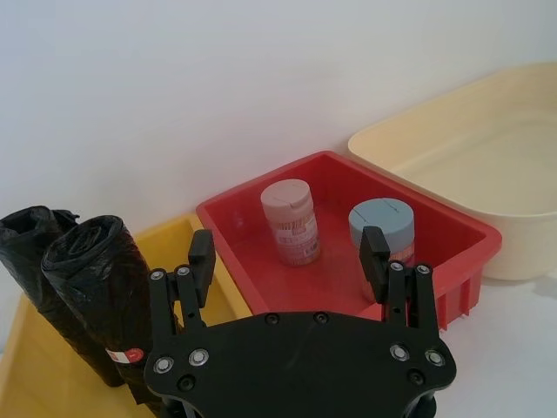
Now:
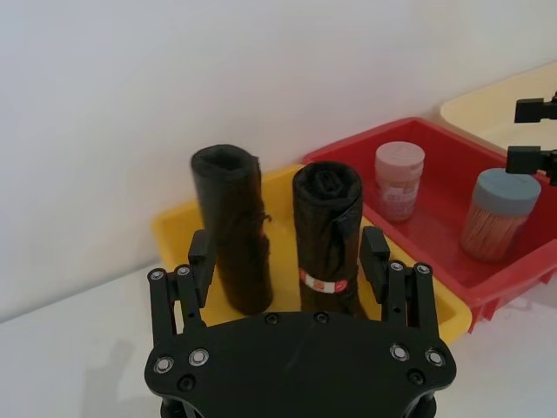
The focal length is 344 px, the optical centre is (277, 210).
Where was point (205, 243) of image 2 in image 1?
on the gripper
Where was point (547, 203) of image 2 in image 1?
[441, 231]
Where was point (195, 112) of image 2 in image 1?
[48, 174]
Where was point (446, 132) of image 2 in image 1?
[348, 163]
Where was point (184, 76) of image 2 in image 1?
[25, 140]
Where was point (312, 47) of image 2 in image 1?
[176, 95]
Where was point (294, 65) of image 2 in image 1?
[158, 115]
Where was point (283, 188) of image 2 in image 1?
[170, 241]
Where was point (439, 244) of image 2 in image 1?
[339, 288]
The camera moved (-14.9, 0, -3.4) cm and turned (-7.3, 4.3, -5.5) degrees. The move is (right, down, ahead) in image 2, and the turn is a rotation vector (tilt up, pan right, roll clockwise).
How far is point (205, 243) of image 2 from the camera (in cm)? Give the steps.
Same point in image 1: it moves with the camera, so can't triangulate
Depth: about 16.4 cm
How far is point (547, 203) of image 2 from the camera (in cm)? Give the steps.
Same point in image 1: (441, 231)
Lens distortion: small
Without the rotation = (441, 231) rotated by (7.3, -4.3, 5.5) degrees = (409, 201)
Parallax in x = 409 - 547 = -138 px
Pixels from centre = 409 - 277 = 132 px
Depth = (focal length * move right - pixels from centre * move ahead) / parallax = (344 * (-14.9) - 132 * (-3.4)) / (-138) = (-5125.6 - (-448.8)) / (-138) = -4676.8 / (-138) = 33.9 cm
